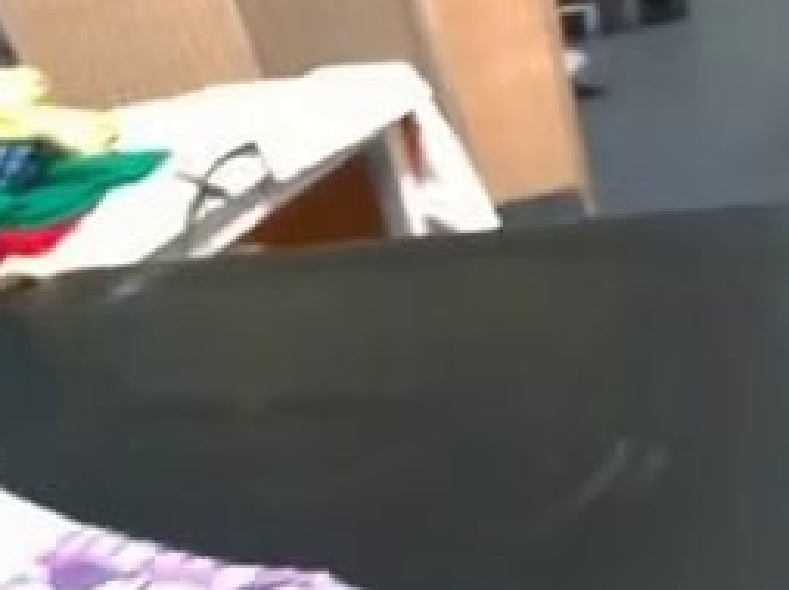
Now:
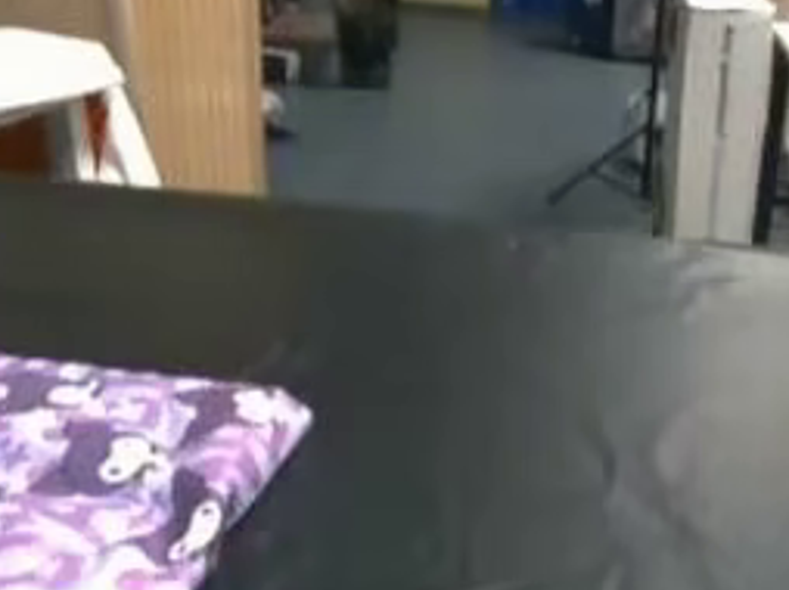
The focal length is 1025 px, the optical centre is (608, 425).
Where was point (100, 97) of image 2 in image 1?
[412, 117]
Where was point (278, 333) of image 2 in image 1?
[619, 423]
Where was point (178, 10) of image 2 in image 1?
out of view
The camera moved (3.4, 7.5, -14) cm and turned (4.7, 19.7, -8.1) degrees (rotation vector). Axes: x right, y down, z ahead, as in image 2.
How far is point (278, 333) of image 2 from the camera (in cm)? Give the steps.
In image 1: (619, 423)
Lens distortion: small
Corrected for the turn = (619, 423) rotated by (-4.7, -19.7, 8.1) degrees = (248, 486)
Parallax in y = 486 - 333 = 153 px
Pixels from centre = 486 - 425 = 61 px
Depth = (focal length * move down - pixels from centre * move ahead) / parallax = (1025 * 7.5 - 61 * (-14)) / 153 = (7687.5 - (-854)) / 153 = 8541.5 / 153 = 55.8 cm
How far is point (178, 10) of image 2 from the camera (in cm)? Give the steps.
In image 1: out of view, so can't triangulate
Estimated depth ~ 236.0 cm
